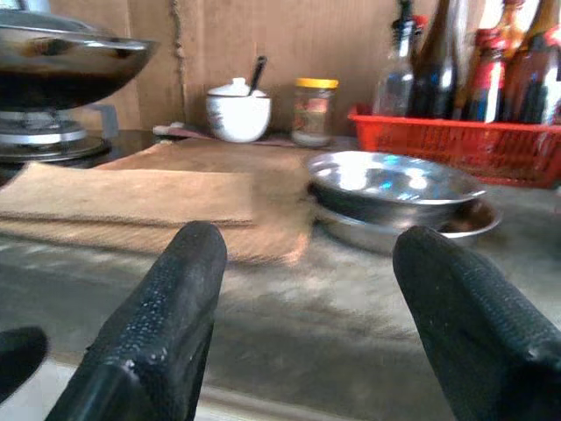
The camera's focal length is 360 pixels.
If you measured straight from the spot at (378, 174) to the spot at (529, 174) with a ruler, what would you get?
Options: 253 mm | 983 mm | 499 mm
253 mm
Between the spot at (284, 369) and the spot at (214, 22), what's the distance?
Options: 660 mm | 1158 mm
660 mm
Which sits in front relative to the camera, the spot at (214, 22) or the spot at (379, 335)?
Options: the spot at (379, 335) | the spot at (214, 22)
the spot at (379, 335)
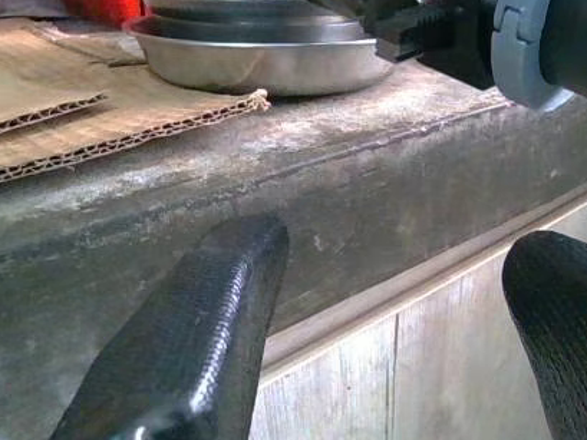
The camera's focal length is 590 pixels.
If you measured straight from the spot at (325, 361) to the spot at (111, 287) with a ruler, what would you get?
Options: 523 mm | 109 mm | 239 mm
109 mm
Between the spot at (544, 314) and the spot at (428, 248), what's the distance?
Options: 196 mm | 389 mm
196 mm
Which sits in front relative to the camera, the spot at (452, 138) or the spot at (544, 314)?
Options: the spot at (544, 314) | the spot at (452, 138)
the spot at (544, 314)
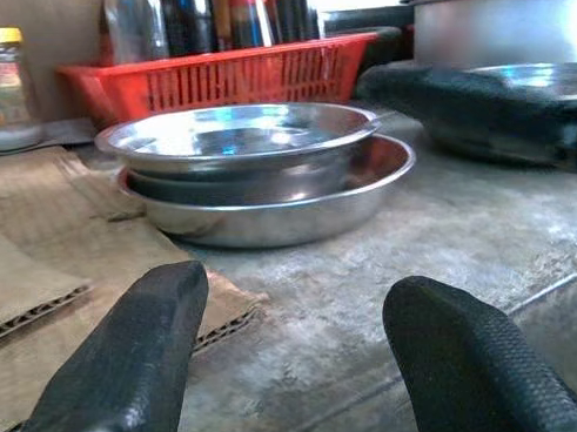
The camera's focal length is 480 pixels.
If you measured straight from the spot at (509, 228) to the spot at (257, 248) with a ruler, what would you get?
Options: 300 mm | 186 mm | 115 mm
115 mm
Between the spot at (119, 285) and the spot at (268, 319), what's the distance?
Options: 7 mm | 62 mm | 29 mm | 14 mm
62 mm
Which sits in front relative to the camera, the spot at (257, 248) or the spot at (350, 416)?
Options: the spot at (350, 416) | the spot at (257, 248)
the spot at (350, 416)
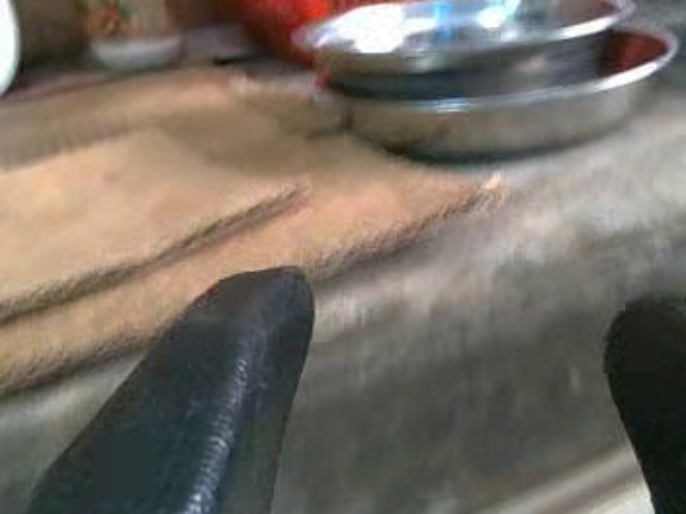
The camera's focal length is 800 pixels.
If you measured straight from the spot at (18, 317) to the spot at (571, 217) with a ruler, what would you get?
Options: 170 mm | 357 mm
170 mm
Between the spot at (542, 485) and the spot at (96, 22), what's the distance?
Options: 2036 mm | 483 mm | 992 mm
483 mm
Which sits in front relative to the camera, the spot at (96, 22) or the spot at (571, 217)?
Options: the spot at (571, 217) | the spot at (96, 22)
the spot at (571, 217)
